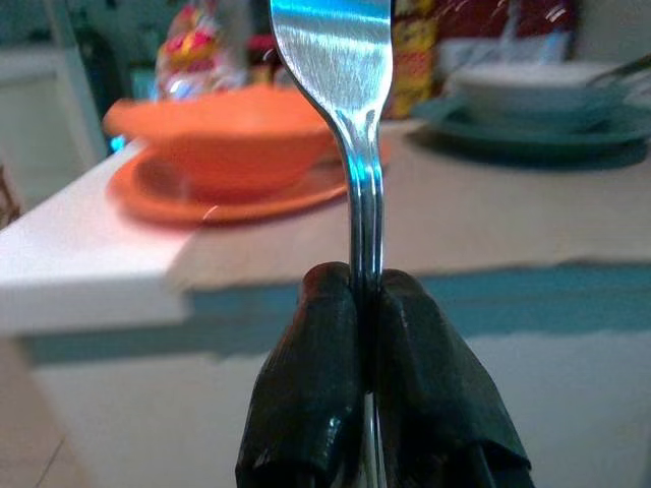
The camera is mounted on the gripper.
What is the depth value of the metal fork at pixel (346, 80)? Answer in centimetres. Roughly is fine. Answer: I'd say 10cm.
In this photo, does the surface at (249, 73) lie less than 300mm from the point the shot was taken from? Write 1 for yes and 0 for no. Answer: 0
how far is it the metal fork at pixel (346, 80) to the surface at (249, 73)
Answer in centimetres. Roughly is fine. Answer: Roughly 44cm.
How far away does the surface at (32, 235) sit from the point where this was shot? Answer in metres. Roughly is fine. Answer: I'd estimate 0.27m.
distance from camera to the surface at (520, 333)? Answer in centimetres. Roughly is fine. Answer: The camera is 26cm from the surface at (520, 333).
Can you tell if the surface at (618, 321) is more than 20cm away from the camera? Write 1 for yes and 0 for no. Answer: 1
